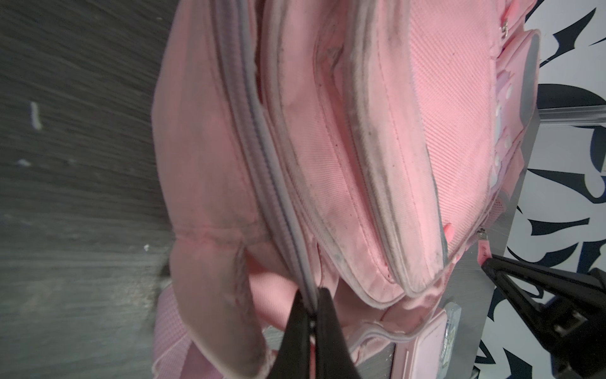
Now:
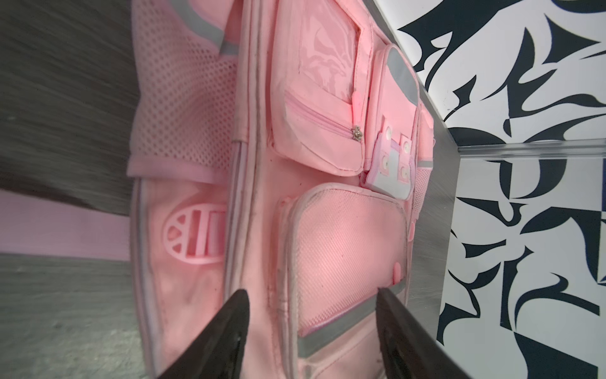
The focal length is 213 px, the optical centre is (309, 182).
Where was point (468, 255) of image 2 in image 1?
[535, 232]
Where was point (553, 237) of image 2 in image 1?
out of view
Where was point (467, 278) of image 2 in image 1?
[532, 257]
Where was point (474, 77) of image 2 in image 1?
[589, 14]
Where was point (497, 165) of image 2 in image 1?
[589, 131]
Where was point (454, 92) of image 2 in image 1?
[555, 35]
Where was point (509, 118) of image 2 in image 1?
out of view
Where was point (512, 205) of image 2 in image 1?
[603, 178]
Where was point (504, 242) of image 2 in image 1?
[586, 220]
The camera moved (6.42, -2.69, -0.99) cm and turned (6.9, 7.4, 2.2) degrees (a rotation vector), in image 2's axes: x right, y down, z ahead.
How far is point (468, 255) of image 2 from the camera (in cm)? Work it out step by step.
Same point in image 1: (535, 232)
Lens distortion: small
Without the rotation = (535, 232) rotated by (-6.9, -7.4, -2.2) degrees = (491, 245)
Shift in x = 491 - 468 = 23 px
Pixels from centre = 491 - 309 = 182 px
Depth = (focal length × move right - pixels from centre × move ahead) / shift = (213 × 6.42 - 182 × (-0.99)) / 23 = (1367.46 - (-180.18)) / 23 = 1547.64 / 23 = 67.3 cm
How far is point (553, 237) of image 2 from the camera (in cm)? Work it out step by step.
Same point in image 1: out of view, so can't triangulate
Estimated depth ≈ 55.9 cm
